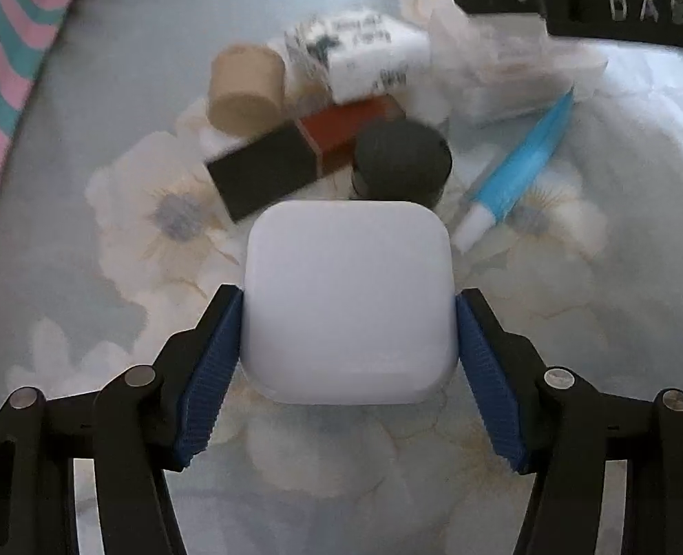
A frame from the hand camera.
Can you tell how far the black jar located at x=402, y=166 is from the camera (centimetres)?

15.8 cm.

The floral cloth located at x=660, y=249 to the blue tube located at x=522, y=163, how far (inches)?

3.4 in.

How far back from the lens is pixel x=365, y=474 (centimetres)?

13.5 cm.

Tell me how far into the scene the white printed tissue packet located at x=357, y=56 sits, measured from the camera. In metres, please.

0.166 m.

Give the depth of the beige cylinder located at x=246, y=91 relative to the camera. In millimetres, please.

173 mm.

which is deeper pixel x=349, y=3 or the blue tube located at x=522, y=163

Pixel x=349, y=3.

